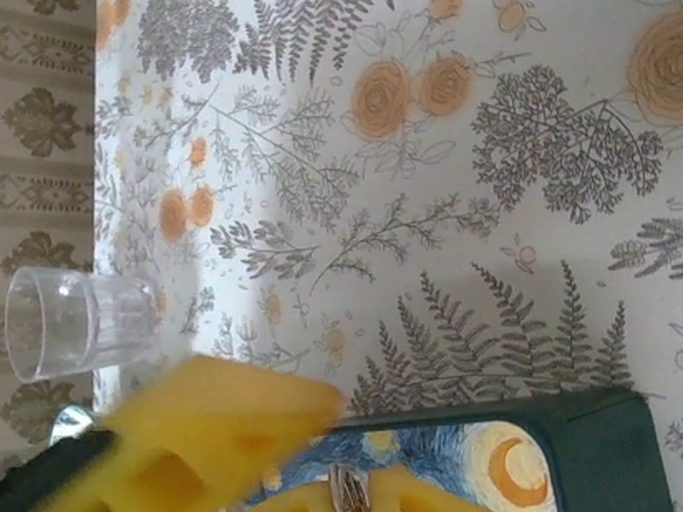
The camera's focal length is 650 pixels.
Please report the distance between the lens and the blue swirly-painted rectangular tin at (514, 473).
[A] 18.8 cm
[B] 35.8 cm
A
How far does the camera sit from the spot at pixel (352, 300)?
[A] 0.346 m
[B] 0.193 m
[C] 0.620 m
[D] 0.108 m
A
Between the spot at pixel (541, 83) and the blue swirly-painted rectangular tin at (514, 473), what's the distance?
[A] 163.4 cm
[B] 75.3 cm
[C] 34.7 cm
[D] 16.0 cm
D
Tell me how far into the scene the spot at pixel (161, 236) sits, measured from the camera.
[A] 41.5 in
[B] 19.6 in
B
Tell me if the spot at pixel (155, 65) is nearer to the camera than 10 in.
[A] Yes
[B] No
B
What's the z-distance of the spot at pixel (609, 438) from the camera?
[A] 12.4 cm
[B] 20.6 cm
B
